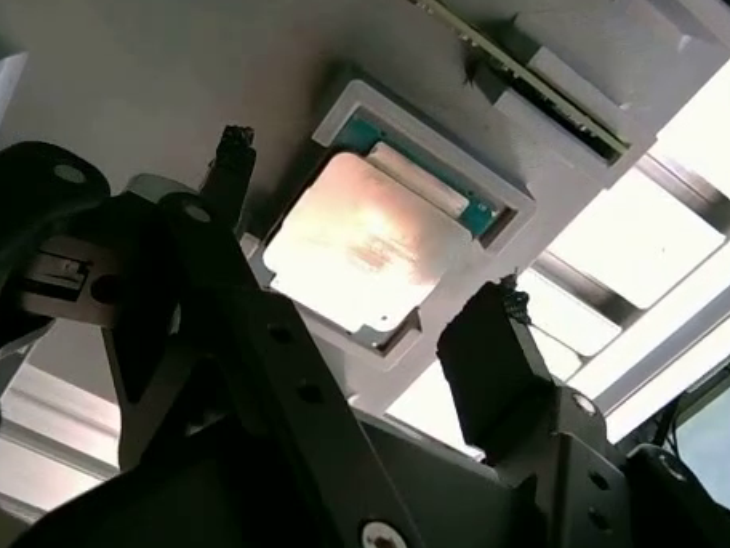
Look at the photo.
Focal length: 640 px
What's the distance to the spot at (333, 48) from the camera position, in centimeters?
15.0 cm

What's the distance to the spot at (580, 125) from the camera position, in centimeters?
13.9 cm

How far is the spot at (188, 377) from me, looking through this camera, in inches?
3.6 in

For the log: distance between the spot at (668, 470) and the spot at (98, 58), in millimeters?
148 mm

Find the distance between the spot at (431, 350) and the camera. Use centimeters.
19.9 cm

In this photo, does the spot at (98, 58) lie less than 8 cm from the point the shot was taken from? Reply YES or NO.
NO

